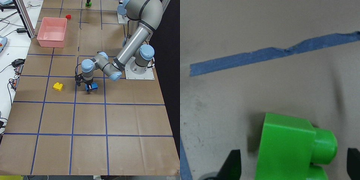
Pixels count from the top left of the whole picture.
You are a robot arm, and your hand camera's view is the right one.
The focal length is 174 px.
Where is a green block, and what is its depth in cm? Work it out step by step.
Pixel: (291, 150)
Opposite edges: (259, 146), (335, 157)
Span in the image = √((335 - 259)² + (157 - 146)²) = 77 px
Physical span ≈ 5.8 cm
Distance = focal length × physical span / span in the image = 174 × 5.8 / 77 = 13.1 cm
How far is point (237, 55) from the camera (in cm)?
14.7
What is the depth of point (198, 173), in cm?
15.9
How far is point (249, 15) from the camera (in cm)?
14.4
